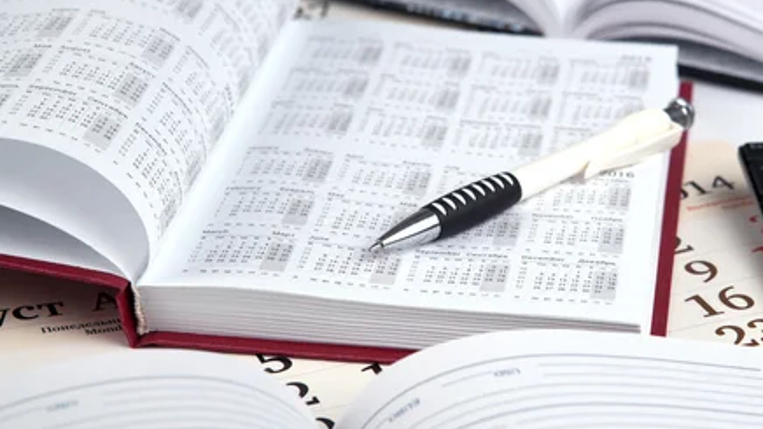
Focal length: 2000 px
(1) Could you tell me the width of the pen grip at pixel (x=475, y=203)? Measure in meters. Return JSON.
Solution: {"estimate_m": 0.011}
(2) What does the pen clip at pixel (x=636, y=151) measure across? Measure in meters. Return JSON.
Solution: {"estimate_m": 0.005}
